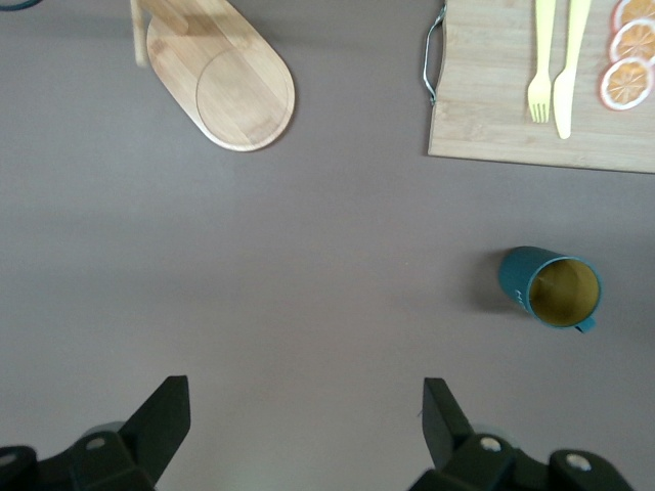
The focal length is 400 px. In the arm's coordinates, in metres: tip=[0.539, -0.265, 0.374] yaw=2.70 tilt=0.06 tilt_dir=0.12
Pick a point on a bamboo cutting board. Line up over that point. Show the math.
Bamboo cutting board: at (491, 113)
Spot straight below the gripper: (338, 261)
Error right in the image ≈ 0.193 m
Error up in the image ≈ 0.186 m
Image right, in the arm's axes = (cos(yaw), sin(yaw)) = (cos(2.70), sin(2.70)) = (-0.904, 0.427)
Image up, in the arm's axes = (-sin(yaw), cos(yaw)) = (-0.427, -0.904)
Move = error right × image right + error up × image up = 0.193 × (-0.904, 0.427) + 0.186 × (-0.427, -0.904) = (-0.254, -0.086) m
Goal = tip + move = (0.539, -0.265) + (-0.254, -0.086) = (0.285, -0.351) m
Length of the move = √((-0.254)² + (-0.086)²) = 0.268 m
Lined up already (within 0.02 m)? 0.268 ≥ 0.02, so no
